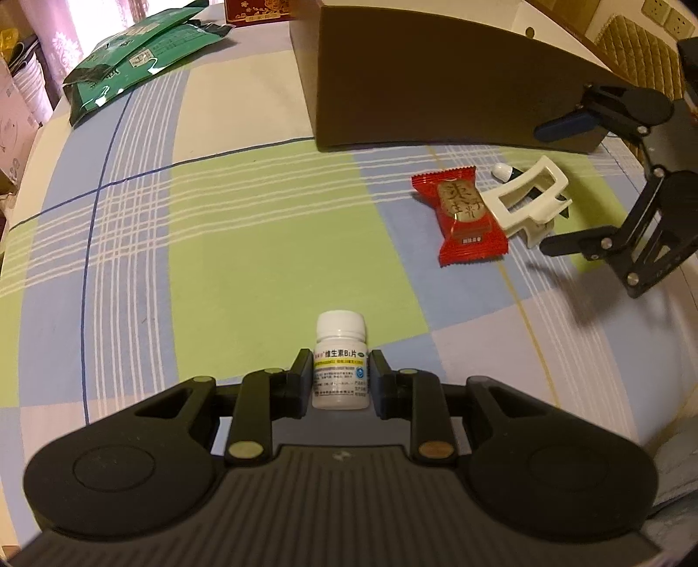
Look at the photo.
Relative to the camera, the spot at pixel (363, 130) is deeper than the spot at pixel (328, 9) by 3.8 in.
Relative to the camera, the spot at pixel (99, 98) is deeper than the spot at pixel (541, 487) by 8.1 in.
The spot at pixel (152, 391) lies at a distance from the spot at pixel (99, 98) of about 12.9 in.
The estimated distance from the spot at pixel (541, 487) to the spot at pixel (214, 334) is 6.8 in.
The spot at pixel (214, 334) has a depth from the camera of 6.8 in.
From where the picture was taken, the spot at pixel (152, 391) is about 6.1 in away.
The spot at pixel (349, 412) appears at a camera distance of 6.3 in.
